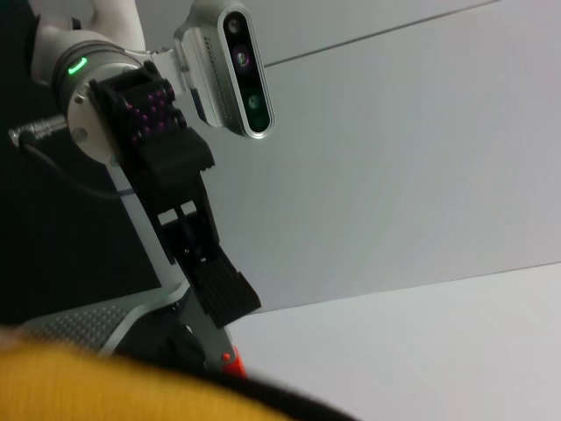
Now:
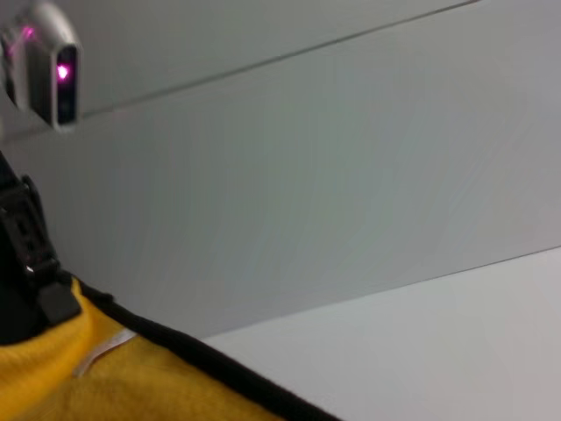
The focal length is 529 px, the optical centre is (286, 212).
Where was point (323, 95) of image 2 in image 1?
[403, 73]
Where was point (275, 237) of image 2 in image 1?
[348, 215]
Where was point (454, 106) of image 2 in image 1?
[540, 87]
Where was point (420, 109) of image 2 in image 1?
[503, 89]
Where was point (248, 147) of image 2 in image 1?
[326, 124]
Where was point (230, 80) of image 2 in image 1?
[312, 57]
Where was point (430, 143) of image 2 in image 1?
[513, 125]
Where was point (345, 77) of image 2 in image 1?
[427, 55]
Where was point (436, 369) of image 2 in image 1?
[507, 356]
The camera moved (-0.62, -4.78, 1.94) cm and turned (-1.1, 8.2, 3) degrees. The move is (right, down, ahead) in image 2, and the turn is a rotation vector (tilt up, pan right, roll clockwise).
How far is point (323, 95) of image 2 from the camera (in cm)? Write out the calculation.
Match in image 1: (403, 73)
Lens distortion: small
Without the rotation = (403, 73) rotated by (1.1, -8.2, -3) degrees = (318, 61)
Disparity in y = 61 - 95 = -34 px
Pixels from centre = 61 - 212 = -151 px
Depth = (focal length * move down - pixels from centre * move ahead) / disparity = (529 * (-4.78) - (-151) * 1.94) / (-34) = (-2528.62 - (-292.94)) / (-34) = -2235.68 / (-34) = 65.8 cm
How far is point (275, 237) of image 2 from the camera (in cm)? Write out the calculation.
Match in image 1: (348, 215)
Lens distortion: small
Without the rotation = (348, 215) rotated by (1.1, -8.2, -3) degrees = (272, 204)
Disparity in y = 204 - 237 = -33 px
Pixels from centre = 204 - 212 = -8 px
Depth = (focal length * move down - pixels from centre * move ahead) / disparity = (529 * (-4.78) - (-8) * 1.94) / (-33) = (-2528.62 - (-15.52)) / (-33) = -2513.1 / (-33) = 76.2 cm
